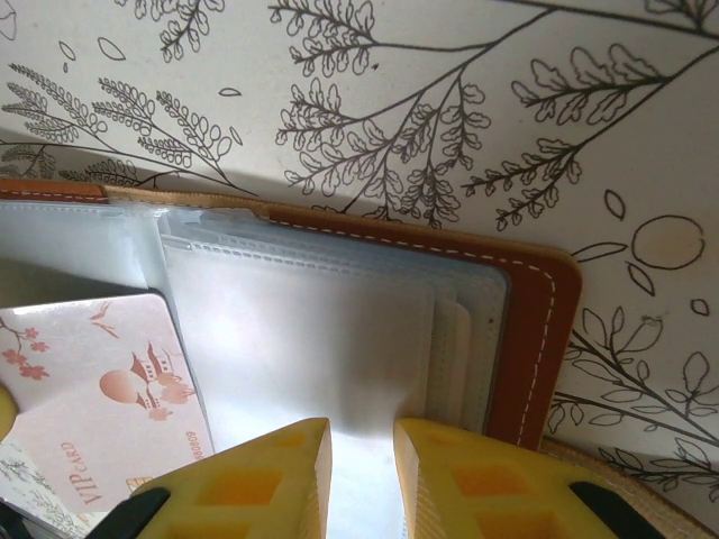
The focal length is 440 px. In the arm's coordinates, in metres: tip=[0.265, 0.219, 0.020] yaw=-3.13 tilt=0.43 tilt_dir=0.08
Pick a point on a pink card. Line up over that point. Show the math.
Pink card: pixel (96, 375)
Spot straight below the gripper: (371, 429)
Offset right in the picture ~ -0.075 m
Offset up in the picture ~ -0.002 m
Picture right, in the arm's axes = (cos(yaw), sin(yaw)) = (cos(-3.13), sin(-3.13)) = (-1.000, -0.012)
Picture up, in the arm's axes = (-sin(yaw), cos(yaw)) = (0.012, -1.000)
Move = offset right * picture right + offset up * picture up = -0.075 * (-1.000, -0.012) + (-0.002) * (0.012, -1.000) = (0.075, 0.003) m
Target = tip + move = (0.265, 0.219) + (0.075, 0.003) = (0.340, 0.222) m
Length of the move = sqrt(0.075**2 + 0.003**2) = 0.075 m
Lined up before moving (within 0.02 m)? 0.075 >= 0.02, so no
